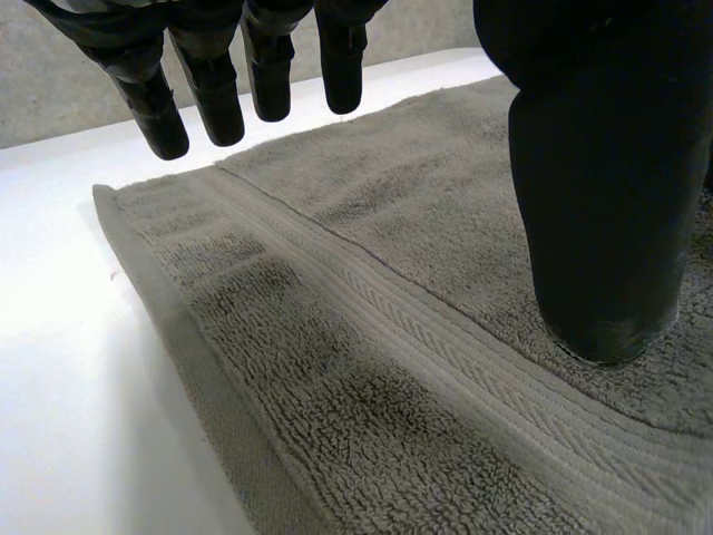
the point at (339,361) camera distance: 16.7 cm.
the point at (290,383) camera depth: 16.0 cm.
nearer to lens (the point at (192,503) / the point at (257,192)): The point at (192,503).
